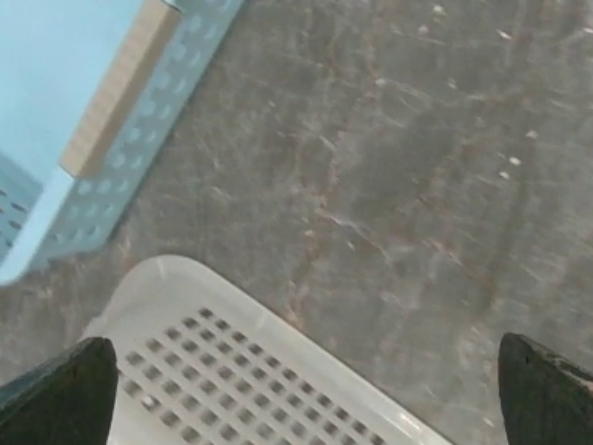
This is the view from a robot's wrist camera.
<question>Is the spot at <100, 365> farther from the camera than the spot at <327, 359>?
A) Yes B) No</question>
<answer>B</answer>
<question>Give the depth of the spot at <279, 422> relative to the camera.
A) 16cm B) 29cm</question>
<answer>B</answer>
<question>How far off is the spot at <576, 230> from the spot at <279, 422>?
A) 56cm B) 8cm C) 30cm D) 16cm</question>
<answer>D</answer>
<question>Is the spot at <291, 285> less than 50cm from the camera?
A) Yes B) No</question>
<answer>A</answer>
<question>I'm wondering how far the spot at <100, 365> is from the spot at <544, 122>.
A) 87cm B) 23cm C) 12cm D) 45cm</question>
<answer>B</answer>
